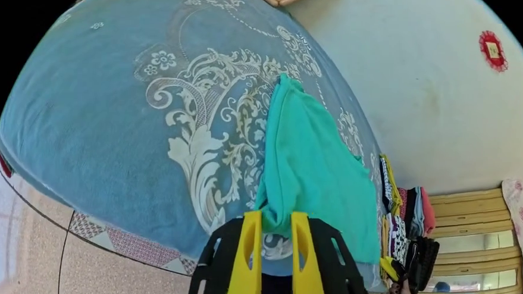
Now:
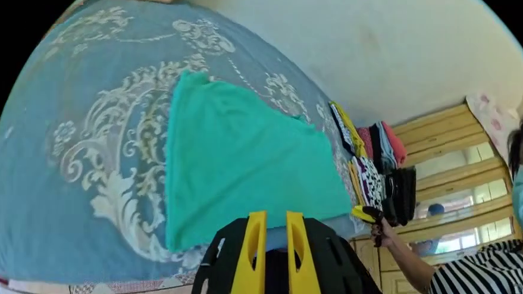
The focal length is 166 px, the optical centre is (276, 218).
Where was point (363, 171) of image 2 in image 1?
[394, 230]
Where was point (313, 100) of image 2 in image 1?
[369, 148]
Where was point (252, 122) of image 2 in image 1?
[328, 147]
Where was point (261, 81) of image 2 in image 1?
[336, 113]
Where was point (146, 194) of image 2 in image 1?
[229, 165]
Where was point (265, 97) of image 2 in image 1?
[337, 129]
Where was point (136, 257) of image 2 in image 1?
[194, 222]
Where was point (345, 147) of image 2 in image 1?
[383, 202]
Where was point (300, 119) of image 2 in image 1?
[359, 161]
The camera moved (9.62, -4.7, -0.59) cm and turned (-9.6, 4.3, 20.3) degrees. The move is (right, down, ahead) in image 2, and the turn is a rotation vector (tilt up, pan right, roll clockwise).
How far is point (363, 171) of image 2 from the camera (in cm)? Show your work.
Match in image 1: (394, 230)
Lens distortion: too large to triangulate
Estimated depth ≈ 103.2 cm
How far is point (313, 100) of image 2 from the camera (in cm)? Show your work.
Match in image 1: (369, 148)
Lens distortion: too large to triangulate
Estimated depth ≈ 91.4 cm
